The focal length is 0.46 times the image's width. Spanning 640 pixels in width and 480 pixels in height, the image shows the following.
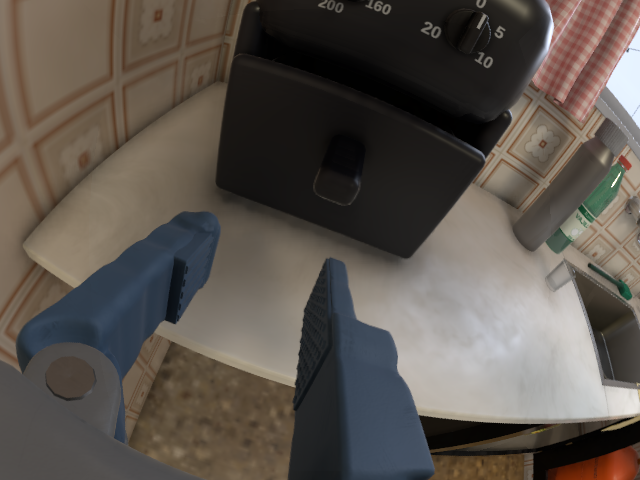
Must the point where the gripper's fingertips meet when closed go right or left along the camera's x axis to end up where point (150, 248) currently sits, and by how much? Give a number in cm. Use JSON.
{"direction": "left", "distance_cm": 5.0}

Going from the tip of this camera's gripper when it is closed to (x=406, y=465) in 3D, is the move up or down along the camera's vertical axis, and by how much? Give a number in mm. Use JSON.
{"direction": "down", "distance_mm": 20}

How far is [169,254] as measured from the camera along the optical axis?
0.086 m

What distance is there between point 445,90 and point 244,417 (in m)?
1.015

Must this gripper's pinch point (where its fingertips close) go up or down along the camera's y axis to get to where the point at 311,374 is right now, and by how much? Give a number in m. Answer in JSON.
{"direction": "down", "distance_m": 0.017}

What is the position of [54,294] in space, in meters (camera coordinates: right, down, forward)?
(-0.359, 0.074, 0.278)

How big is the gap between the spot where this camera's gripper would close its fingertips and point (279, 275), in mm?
155

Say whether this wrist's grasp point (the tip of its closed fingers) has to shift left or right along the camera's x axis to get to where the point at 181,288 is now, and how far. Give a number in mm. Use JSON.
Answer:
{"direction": "left", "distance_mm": 44}

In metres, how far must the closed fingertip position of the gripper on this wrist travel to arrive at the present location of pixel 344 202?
0.084

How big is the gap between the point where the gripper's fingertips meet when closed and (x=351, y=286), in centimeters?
17.5

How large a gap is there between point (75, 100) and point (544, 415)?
2.267ft

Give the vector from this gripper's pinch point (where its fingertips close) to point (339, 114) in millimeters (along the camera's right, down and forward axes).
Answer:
(20, -127, 90)

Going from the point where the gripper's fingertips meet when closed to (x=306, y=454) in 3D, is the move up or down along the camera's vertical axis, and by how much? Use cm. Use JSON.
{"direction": "down", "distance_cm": 2.9}

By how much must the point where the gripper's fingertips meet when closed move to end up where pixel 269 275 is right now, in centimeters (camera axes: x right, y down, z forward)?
(-4.7, 1.4, 14.6)

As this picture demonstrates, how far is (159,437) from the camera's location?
69.0cm

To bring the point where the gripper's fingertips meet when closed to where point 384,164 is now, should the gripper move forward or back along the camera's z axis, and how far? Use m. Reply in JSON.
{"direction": "forward", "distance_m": 0.115}

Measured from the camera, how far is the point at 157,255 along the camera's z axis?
0.081 metres

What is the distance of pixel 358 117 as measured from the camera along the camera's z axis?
0.231 meters

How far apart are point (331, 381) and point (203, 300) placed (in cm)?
21.5

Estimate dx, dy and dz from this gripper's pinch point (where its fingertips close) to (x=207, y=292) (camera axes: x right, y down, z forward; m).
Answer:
(-0.100, 0.027, 0.112)
